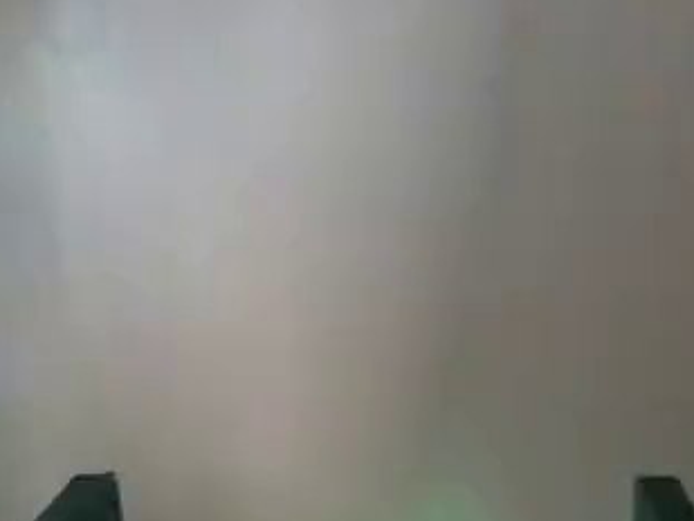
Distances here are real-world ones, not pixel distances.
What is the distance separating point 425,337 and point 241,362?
0.131 m

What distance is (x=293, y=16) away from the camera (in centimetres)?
48.9

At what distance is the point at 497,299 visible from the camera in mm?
551

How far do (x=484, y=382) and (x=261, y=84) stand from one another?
24.4 centimetres

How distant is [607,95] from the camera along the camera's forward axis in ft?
1.551

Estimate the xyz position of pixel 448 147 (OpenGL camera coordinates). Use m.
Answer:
(0.060, 0.067, -0.508)

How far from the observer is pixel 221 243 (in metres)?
0.573

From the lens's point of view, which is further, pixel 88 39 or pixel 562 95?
pixel 88 39

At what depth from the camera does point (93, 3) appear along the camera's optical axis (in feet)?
1.673

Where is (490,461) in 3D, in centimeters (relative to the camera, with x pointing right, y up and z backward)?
(10.1, -14.0, -61.5)

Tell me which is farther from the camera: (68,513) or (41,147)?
(41,147)

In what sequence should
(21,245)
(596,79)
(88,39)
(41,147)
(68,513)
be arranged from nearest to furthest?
(68,513)
(596,79)
(88,39)
(41,147)
(21,245)

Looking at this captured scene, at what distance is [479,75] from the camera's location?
0.483 metres

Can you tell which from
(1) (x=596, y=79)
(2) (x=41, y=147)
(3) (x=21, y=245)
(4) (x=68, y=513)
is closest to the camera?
(4) (x=68, y=513)

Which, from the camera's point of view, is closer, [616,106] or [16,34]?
[616,106]

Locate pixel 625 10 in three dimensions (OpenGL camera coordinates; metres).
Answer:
(0.150, 0.135, -0.448)

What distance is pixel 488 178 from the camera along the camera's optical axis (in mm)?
513

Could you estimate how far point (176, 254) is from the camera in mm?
583

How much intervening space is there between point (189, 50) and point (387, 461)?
1.037 ft

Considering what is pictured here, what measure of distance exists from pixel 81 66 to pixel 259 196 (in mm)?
131

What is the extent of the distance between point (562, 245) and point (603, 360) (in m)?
0.088

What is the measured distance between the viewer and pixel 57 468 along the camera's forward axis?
2.295ft

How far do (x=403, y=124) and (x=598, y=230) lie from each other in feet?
0.439
